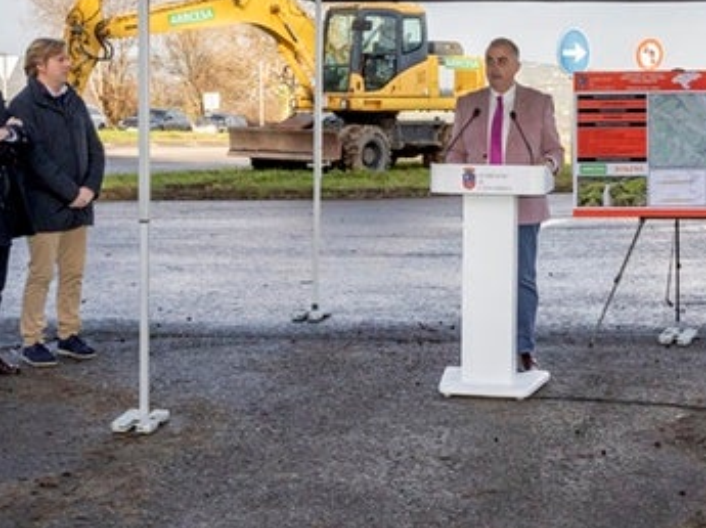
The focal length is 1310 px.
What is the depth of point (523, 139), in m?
7.672
